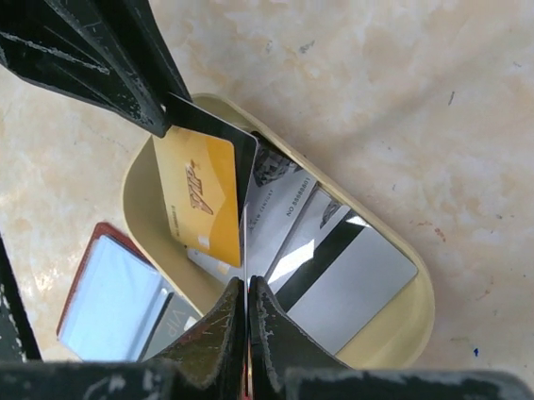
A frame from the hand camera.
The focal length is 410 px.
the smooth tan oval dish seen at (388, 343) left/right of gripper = right
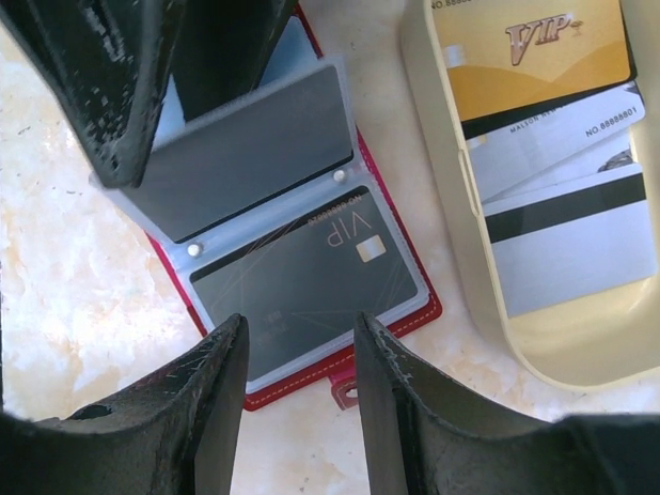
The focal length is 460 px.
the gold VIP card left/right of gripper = right
